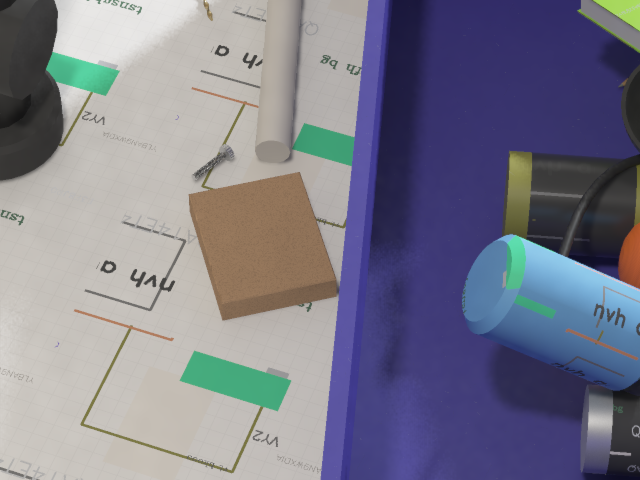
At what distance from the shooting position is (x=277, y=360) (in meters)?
1.573

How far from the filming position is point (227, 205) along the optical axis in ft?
5.336

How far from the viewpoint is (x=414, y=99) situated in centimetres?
171.1

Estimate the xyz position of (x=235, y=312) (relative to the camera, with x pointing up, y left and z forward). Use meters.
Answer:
(-0.049, 0.057, 1.588)

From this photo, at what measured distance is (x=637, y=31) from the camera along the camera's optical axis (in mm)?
1592

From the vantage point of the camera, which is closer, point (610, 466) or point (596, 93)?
point (610, 466)

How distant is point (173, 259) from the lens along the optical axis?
1623mm

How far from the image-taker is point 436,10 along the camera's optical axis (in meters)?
1.765

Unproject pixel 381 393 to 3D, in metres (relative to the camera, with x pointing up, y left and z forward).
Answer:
(-0.101, -0.040, 1.554)

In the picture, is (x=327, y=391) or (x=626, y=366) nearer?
(x=626, y=366)

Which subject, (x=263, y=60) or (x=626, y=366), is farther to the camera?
(x=263, y=60)

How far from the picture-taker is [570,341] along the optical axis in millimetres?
1432

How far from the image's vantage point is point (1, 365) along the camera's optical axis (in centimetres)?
156.8

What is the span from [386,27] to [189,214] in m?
0.189

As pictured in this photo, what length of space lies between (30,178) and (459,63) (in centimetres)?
32.5

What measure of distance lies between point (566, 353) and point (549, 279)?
50mm

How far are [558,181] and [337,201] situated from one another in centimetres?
16.6
